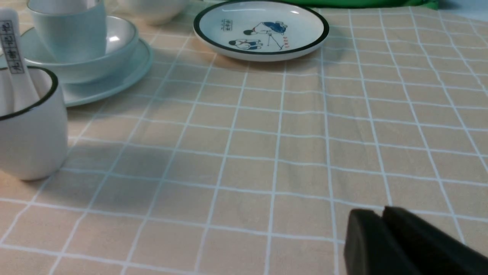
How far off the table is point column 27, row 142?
about 5.1cm
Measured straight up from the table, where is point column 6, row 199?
about 0.0cm
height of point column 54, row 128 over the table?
about 4.9cm
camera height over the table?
about 22.7cm
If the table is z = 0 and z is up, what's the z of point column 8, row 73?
about 7.4cm
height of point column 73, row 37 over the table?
about 6.3cm
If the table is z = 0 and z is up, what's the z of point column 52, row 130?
about 4.9cm
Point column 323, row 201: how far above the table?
about 0.0cm
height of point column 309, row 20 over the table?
about 1.7cm
